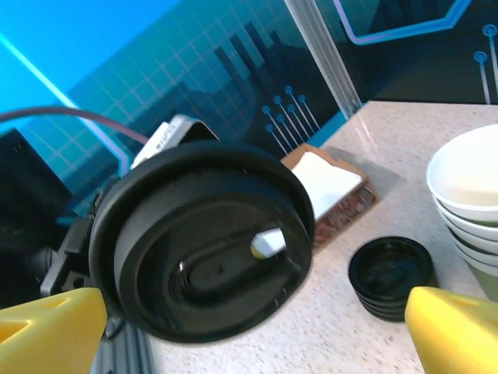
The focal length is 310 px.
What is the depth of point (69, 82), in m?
0.546
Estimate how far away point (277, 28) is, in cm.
67.3
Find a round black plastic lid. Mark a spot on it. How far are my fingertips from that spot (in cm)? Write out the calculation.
Where the fingertips would meet: pixel (254, 303), depth ≈ 9.3 cm
Round black plastic lid: pixel (390, 265), depth ≈ 35.4 cm
Forward = object depth − fingertip depth = 35.4 − 9.3 = 26.1 cm
Right of the fingertips ≈ 16.2 cm
Down from the fingertips ≈ 5.3 cm
Distance = √(forward² + right² + down²) = √(26.1² + 16.2² + 5.3²) = 31.2 cm
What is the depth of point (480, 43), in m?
0.452
